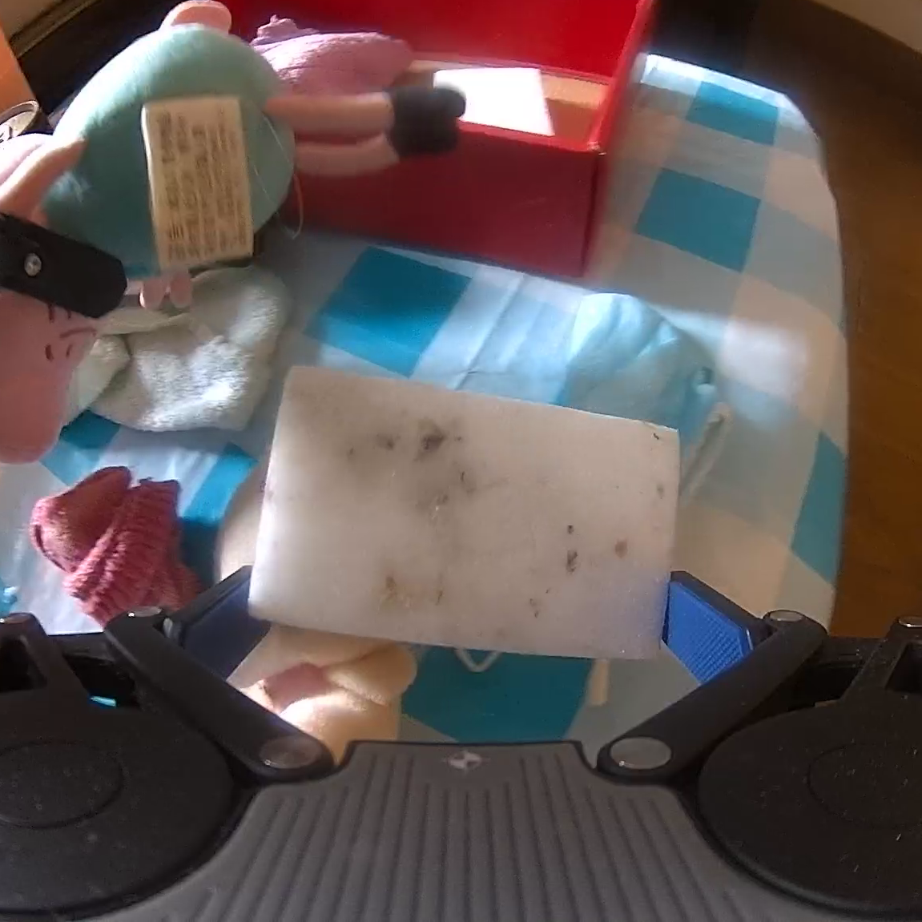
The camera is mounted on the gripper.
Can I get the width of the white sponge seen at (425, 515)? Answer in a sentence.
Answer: The white sponge seen at (425, 515) is roughly 2.2in across.
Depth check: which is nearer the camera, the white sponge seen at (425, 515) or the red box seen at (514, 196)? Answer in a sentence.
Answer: Between the white sponge seen at (425, 515) and the red box seen at (514, 196), the one more in the foreground is the white sponge.
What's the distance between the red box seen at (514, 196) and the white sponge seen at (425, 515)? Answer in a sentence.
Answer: Between the red box seen at (514, 196) and the white sponge seen at (425, 515), the distance is 5.6in.
